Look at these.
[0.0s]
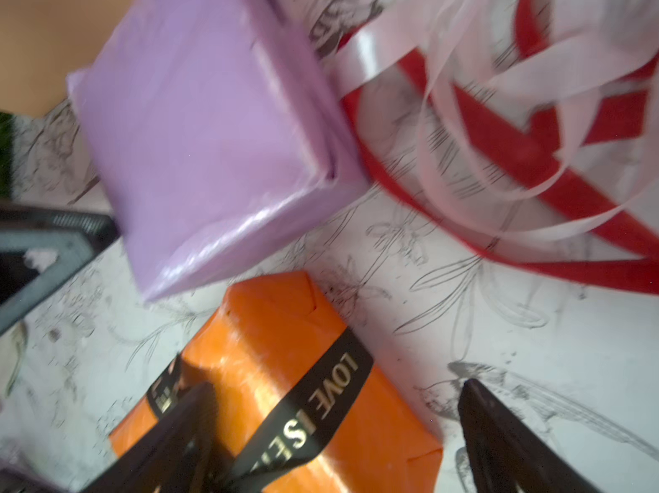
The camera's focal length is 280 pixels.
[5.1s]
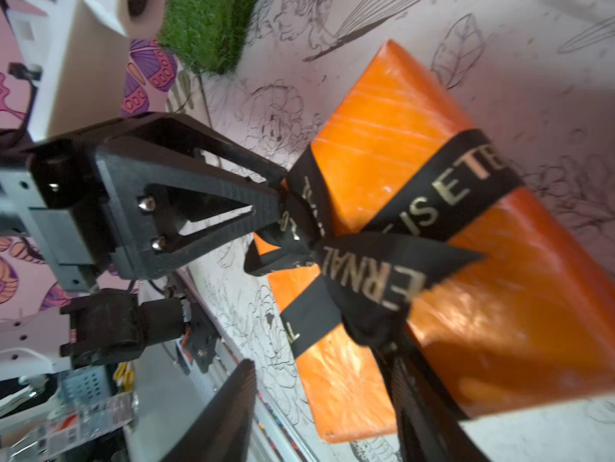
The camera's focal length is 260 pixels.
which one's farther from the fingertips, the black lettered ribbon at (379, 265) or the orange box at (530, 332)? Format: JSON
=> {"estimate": "orange box"}
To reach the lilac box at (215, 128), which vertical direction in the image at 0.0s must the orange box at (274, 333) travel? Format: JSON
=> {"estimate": "up"}
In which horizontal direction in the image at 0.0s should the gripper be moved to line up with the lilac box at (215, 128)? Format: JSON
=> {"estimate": "left"}
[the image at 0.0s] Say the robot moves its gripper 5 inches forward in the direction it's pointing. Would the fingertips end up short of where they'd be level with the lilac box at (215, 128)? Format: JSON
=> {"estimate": false}
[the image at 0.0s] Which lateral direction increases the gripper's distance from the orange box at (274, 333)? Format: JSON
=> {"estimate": "right"}
